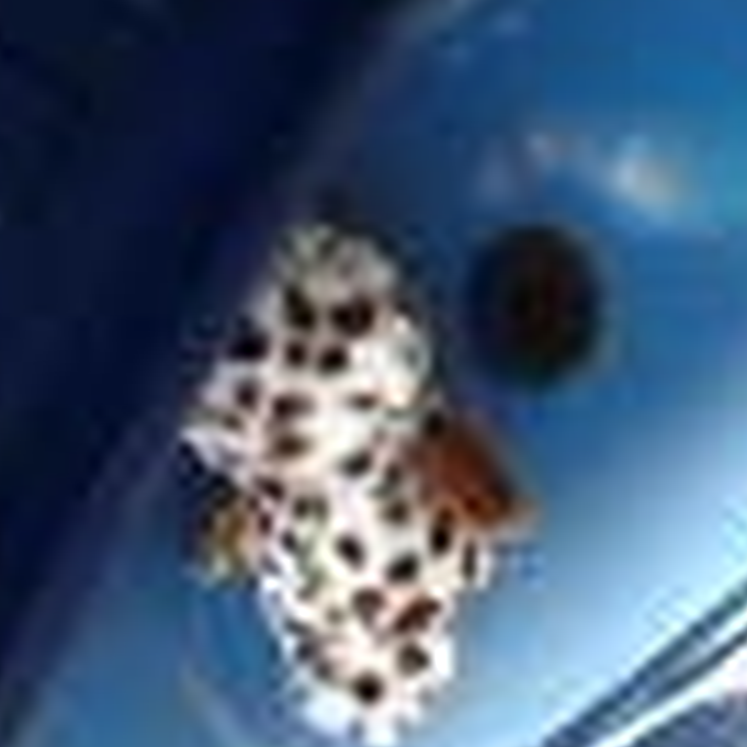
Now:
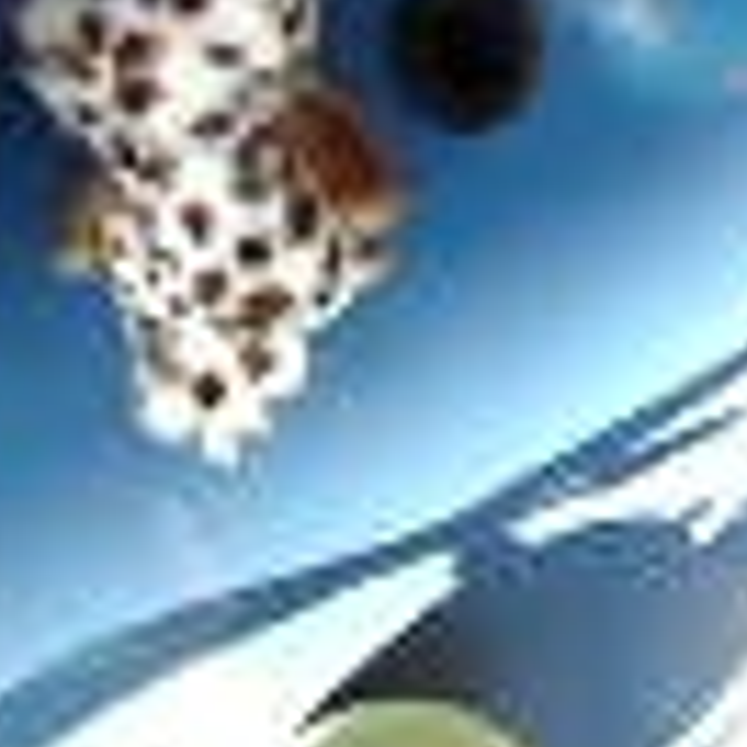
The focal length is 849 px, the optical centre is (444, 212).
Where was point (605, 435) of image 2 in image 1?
[690, 632]
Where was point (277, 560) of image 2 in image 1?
out of view
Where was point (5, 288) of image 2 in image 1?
[145, 600]
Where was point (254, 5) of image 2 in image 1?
[384, 352]
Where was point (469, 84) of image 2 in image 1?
[543, 345]
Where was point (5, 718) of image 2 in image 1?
out of view
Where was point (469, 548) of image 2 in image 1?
out of view
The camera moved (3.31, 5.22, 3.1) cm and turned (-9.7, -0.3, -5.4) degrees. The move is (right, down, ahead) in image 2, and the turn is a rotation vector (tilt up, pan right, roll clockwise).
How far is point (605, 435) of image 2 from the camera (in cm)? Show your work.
In image 1: (690, 632)
Lens distortion: too large to triangulate
Depth ≈ 42.5 cm
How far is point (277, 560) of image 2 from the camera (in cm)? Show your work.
In image 1: out of view, so can't triangulate
Depth ≈ 33.1 cm
